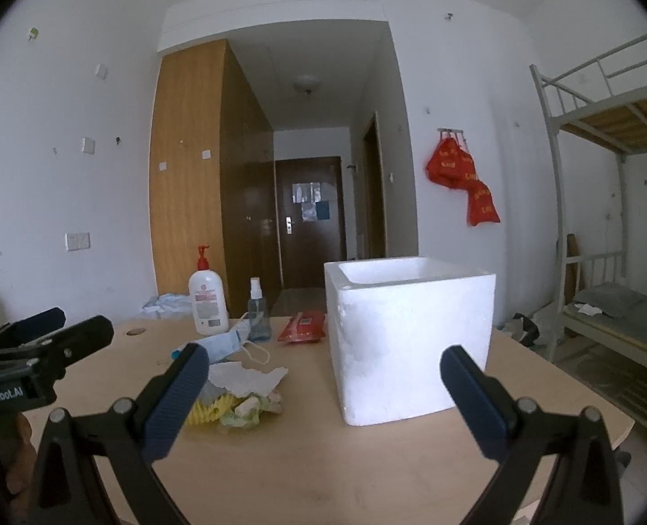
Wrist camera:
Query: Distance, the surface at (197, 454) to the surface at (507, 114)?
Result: About 246.2 centimetres
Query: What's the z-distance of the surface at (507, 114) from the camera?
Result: About 156.1 centimetres
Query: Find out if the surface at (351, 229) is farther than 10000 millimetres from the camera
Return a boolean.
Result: False
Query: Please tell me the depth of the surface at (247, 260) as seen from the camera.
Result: About 238.4 centimetres
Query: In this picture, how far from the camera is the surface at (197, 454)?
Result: About 21.6 centimetres
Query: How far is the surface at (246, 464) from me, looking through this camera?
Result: About 21.0 centimetres
